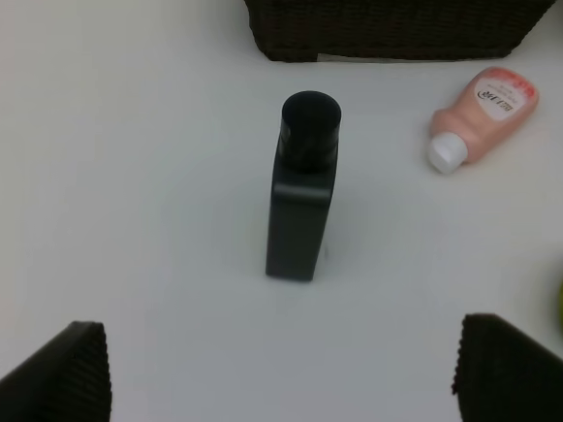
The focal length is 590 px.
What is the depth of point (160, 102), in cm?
49.5
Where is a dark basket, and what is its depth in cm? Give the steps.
Position in the image: (389, 24)
Edges: (247, 9), (547, 9)
Span in the image = 547 − 247 = 300 px
True span ≈ 24.9 cm
Depth = focal length × true span / span in the image = 590 × 24.9 / 300 = 49.0 cm
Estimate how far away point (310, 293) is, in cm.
39.9
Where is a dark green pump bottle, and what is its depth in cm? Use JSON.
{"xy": [301, 209], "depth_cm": 32.2}
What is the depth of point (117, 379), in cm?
35.8
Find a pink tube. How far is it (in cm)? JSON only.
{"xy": [484, 113], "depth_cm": 46.4}
